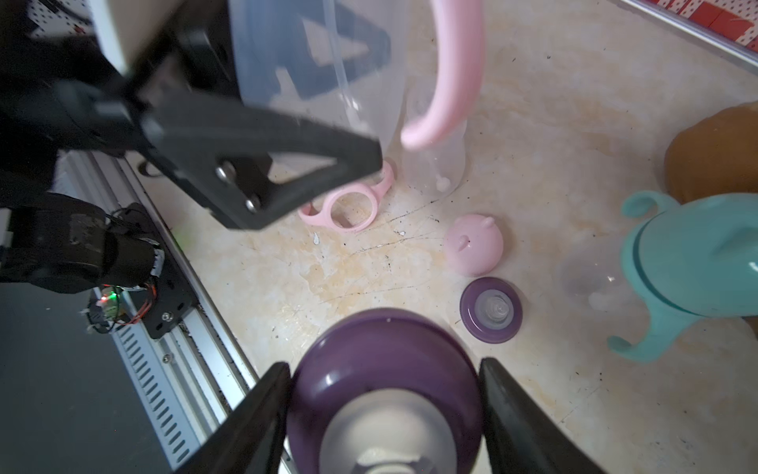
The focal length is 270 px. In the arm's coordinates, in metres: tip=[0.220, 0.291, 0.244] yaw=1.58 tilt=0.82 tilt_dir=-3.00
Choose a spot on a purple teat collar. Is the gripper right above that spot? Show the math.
Purple teat collar: pixel (369, 349)
Where the gripper would land: (383, 384)
Error right in the image ≈ -0.002 m
Error up in the image ≈ 0.012 m
Image right, in the arm's axes = (cos(yaw), sin(yaw)) = (cos(1.58), sin(1.58)) = (-0.009, 1.000)
Image up, in the arm's axes = (-sin(yaw), cos(yaw)) = (-1.000, -0.009)
Move = error right × image right + error up × image up = -0.002 × (-0.009, 1.000) + 0.012 × (-1.000, -0.009) = (-0.012, -0.002) m
Target = tip + move = (0.220, 0.291) + (-0.012, -0.002) = (0.208, 0.289) m
Distance to move = √((-0.012)² + (-0.002)²) = 0.012 m
Lined up (within 0.02 m)? 0.012 < 0.02, so yes
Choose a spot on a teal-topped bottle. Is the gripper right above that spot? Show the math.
Teal-topped bottle: pixel (689, 262)
Where the gripper would land: (383, 384)
Error right in the image ≈ 0.173 m
Error up in the image ≈ 0.055 m
Image right, in the arm's axes = (cos(yaw), sin(yaw)) = (cos(1.58), sin(1.58)) = (-0.009, 1.000)
Image up, in the arm's axes = (-sin(yaw), cos(yaw)) = (-1.000, -0.009)
Move = error right × image right + error up × image up = 0.173 × (-0.009, 1.000) + 0.055 × (-1.000, -0.009) = (-0.057, 0.173) m
Target = tip + move = (0.220, 0.291) + (-0.057, 0.173) = (0.163, 0.464) m
Distance to move = √((-0.057)² + 0.173²) = 0.182 m
Lined up (within 0.02 m)? 0.182 ≥ 0.02, so no
